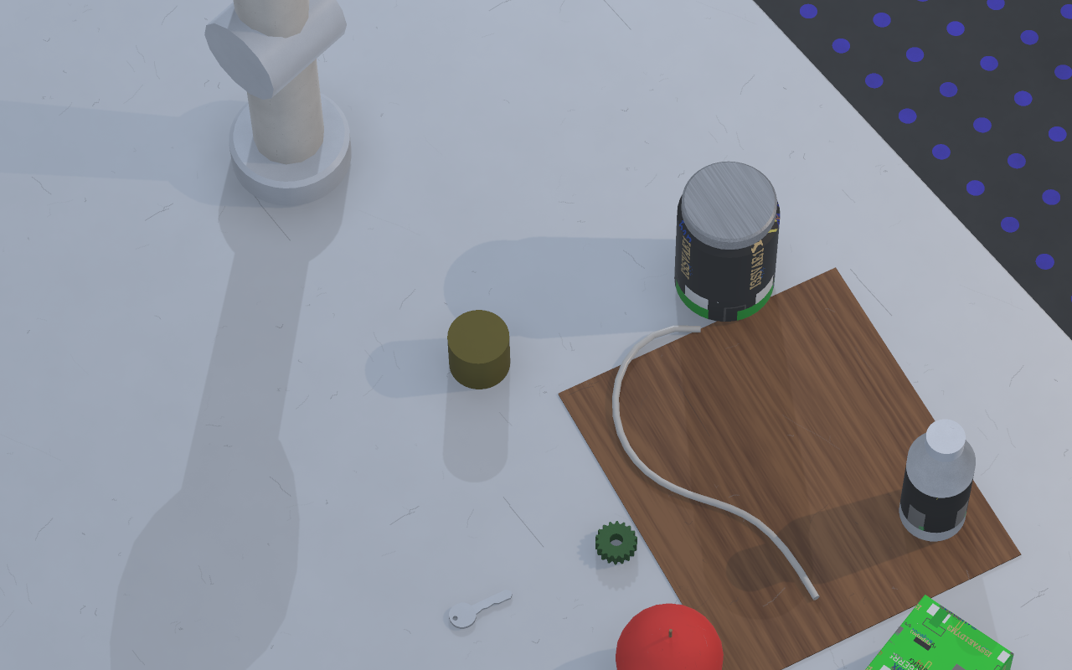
**Question:** does the camera sit more than 5 m from the jar at column 726, row 241
Answer yes or no.
**Answer:** no

**Question:** does the key at column 471, row 611 sit further than 7 m away from the lens
Answer yes or no.
**Answer:** no

**Question:** Quick one: depth of the cylinder at column 478, row 349?
**Answer:** about 2.95 m

**Question:** Is the surface at column 930, row 469 less than 4.7 m from the camera? Answer yes or no.
**Answer:** yes

**Question:** What's the z-distance of the surface at column 950, row 495 from the camera?
**Answer:** about 2.84 m

**Question:** Depth of the surface at column 914, row 621 from the viewer?
**Answer:** about 2.80 m

**Question:** Length of the straight line joining the key at column 471, row 611 and the surface at column 930, row 469?
**Answer:** about 0.37 m

